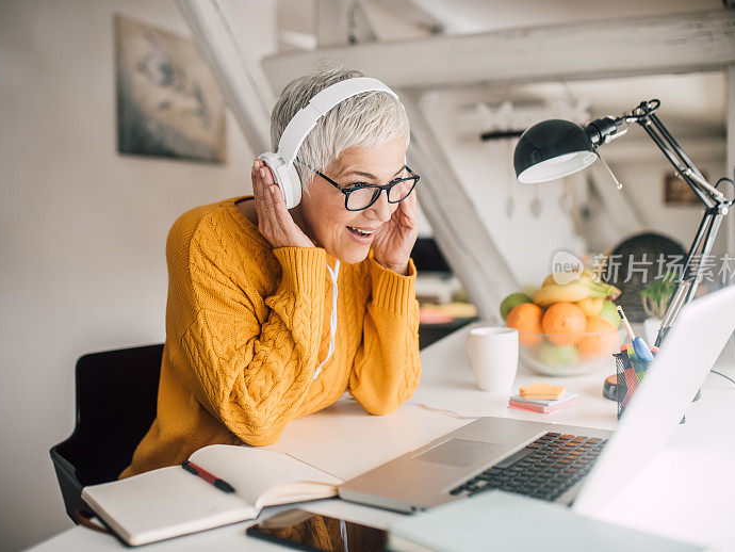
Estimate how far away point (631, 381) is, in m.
1.22
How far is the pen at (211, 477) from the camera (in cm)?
94.4
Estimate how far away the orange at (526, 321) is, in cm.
158.6
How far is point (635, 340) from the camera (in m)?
1.20
